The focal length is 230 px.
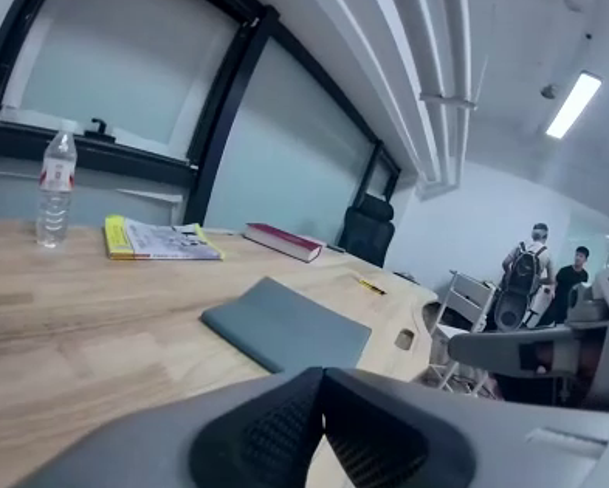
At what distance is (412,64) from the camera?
4.063 ft

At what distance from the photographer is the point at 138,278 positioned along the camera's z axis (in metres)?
0.361

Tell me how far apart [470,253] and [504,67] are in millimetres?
2965

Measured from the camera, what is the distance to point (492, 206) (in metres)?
3.396

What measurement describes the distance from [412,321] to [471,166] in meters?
4.344

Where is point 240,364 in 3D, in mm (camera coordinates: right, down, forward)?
(-79, 146, 261)

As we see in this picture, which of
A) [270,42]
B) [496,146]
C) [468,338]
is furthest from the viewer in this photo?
[496,146]

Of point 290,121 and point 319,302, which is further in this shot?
point 290,121

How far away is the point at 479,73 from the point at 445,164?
179.6 cm

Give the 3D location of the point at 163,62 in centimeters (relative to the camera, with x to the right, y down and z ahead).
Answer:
(-58.0, -73.7, 74.9)

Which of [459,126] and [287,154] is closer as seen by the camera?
[287,154]

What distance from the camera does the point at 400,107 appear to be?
1830 millimetres

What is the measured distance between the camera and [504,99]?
8.851 ft

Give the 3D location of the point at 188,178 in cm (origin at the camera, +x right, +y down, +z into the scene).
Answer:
(-53.7, -30.2, 101.6)

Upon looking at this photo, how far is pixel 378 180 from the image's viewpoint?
293.6 centimetres

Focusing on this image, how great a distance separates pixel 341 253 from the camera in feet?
4.034

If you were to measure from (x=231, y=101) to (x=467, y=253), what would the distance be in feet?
13.840

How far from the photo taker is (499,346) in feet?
0.439

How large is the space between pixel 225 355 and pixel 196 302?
4.93 inches

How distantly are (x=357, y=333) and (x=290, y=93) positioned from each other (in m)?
1.463

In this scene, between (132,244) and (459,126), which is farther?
(459,126)

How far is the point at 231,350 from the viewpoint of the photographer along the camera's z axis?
0.916 feet

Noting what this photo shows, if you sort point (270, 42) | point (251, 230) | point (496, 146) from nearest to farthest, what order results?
point (251, 230), point (270, 42), point (496, 146)
